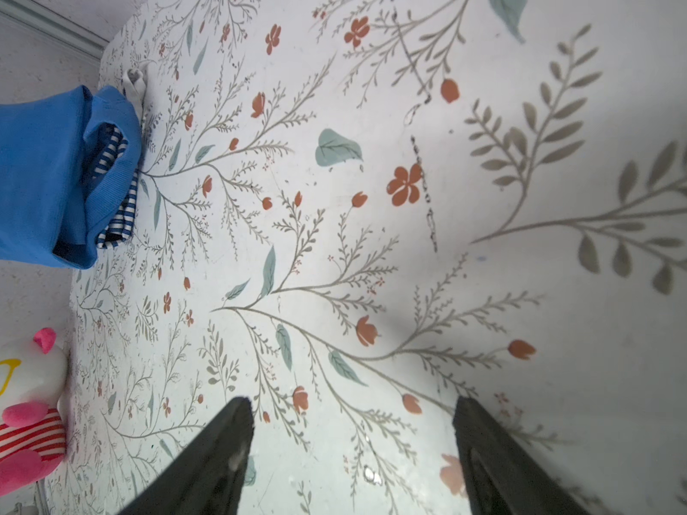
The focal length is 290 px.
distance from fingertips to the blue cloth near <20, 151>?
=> 17.2 inches
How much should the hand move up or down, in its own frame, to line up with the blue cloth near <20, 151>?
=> up by 1.5 inches
